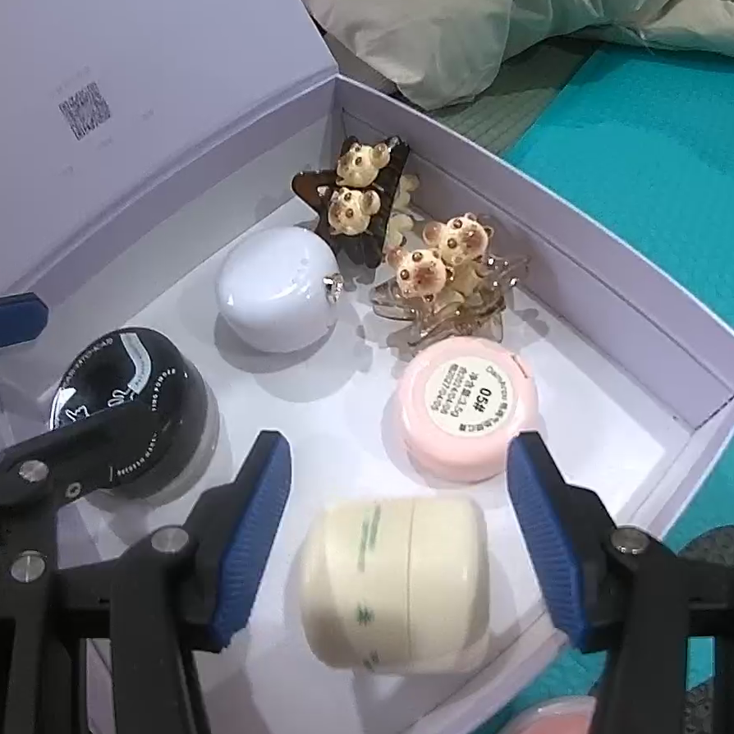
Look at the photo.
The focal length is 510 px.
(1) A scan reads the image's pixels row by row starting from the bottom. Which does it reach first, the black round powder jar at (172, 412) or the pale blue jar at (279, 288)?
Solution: the black round powder jar
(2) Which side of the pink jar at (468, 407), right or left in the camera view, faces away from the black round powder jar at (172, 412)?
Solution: right
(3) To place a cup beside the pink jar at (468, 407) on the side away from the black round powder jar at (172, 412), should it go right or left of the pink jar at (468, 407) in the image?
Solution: right
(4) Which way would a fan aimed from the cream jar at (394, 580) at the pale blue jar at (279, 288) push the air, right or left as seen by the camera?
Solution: left
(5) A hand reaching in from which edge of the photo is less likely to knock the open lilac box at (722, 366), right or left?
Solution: left
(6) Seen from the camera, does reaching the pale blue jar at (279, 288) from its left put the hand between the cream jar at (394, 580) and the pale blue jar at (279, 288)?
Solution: no
